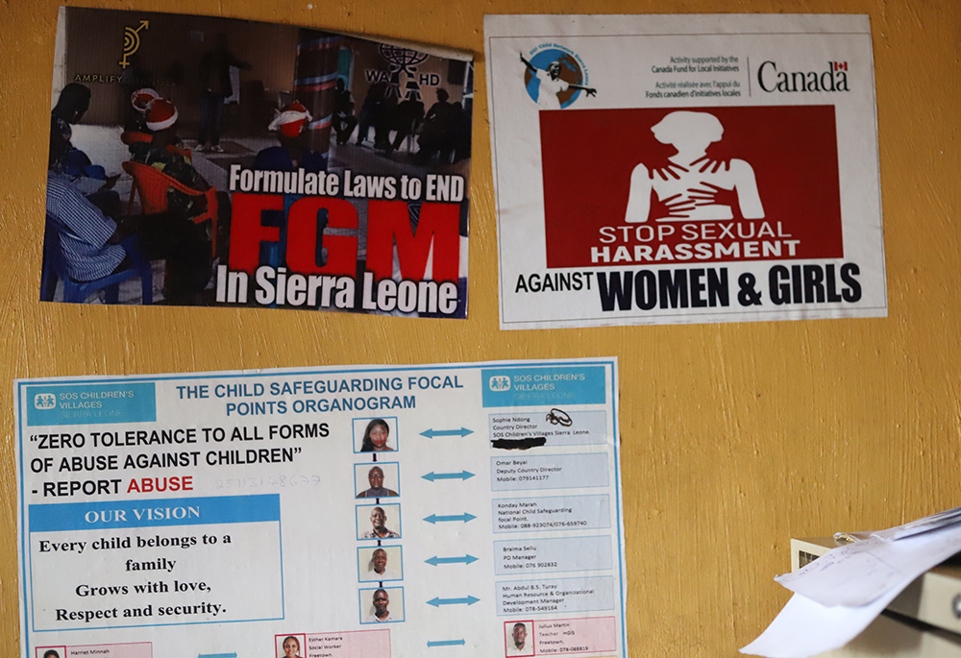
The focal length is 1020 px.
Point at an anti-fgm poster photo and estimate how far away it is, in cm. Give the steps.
Location: (256, 165)
Opposite edges: (52, 146), (467, 188)
Size in pixels = sqrt((467 - 52)^2 + (188 - 146)^2) = 417 px
Physical size: about 29.3 cm
Depth = focal length * physical size / size in pixels = 1020 * 29.3 / 417 = 71.7 cm
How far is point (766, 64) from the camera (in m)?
0.74
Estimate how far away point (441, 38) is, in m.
0.73
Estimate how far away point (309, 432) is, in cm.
71.8
